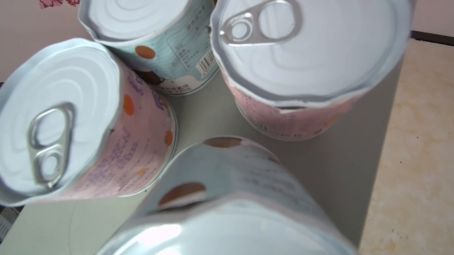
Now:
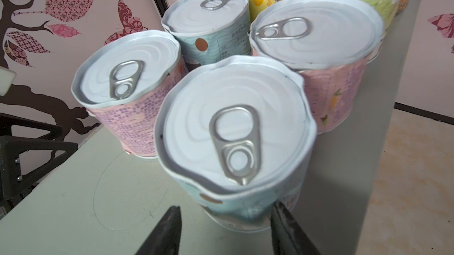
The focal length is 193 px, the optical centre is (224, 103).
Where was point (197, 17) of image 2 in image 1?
[130, 2]
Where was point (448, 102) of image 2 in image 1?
[433, 17]
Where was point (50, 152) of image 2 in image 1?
hidden
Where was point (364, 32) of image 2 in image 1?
[381, 27]
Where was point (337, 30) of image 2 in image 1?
[340, 23]
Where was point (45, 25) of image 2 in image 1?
out of view
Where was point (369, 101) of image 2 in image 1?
hidden
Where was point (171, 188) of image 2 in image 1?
hidden
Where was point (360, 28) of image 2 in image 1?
[375, 18]
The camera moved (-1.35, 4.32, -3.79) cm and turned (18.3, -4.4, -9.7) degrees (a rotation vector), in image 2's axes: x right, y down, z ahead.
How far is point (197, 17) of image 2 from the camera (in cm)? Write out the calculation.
Same point in image 1: (130, 2)
Lens distortion: small, but non-square pixels can throw off triangulation
Depth by eye: about 15.7 cm
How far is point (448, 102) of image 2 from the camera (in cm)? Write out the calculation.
Same point in image 1: (433, 17)
Lens distortion: small, but non-square pixels can throw off triangulation
Depth by eye: about 48.5 cm
